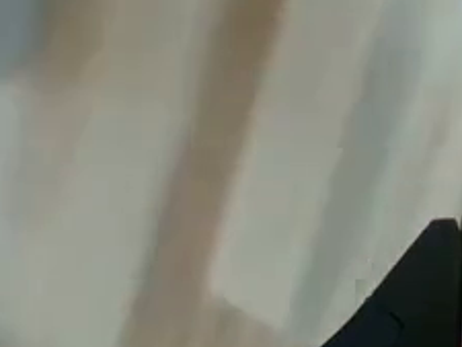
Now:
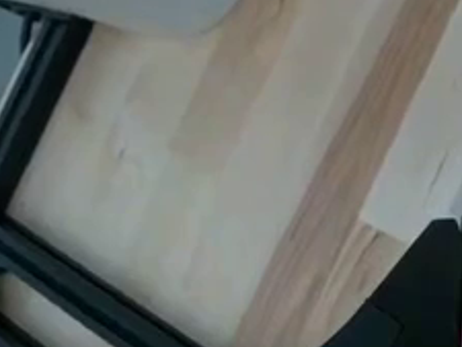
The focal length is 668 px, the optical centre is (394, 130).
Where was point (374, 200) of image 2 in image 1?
[220, 269]
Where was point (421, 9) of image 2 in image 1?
[240, 31]
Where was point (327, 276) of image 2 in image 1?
out of view
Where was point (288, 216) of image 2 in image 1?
[133, 287]
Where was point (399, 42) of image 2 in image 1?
[220, 75]
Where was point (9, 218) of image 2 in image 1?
out of view
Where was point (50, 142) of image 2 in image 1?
out of view
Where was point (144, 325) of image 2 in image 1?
out of view
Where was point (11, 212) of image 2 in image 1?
out of view
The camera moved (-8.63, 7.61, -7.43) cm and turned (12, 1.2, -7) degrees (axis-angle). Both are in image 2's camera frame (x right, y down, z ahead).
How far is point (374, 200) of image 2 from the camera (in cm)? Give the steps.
Match in image 1: (220, 269)
Lens distortion: small
Without the rotation = (220, 269) rotated by (-12, -1.2, 7) degrees = (167, 399)
Shift in x = 167 - 374 = -207 px
Pixels from centre = 167 - 394 = -227 px
Depth = (focal length * move right - pixels from centre * move ahead) / shift = (668 * (-8.63) - (-227) * (-7.43)) / (-207) = (-5764.84 - 1686.61) / (-207) = -7451.45 / (-207) = 36.0 cm
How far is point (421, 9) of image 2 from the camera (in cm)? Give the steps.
Match in image 1: (240, 31)
Lens distortion: small
Without the rotation = (240, 31) rotated by (-12, -1.2, 7) degrees = (232, 152)
Shift in x = 232 - 421 = -189 px
Pixels from centre = 232 - 394 = -162 px
Depth = (focal length * move right - pixels from centre * move ahead) / shift = (668 * (-8.63) - (-162) * (-7.43)) / (-189) = (-5764.84 - 1203.66) / (-189) = -6968.5 / (-189) = 36.9 cm
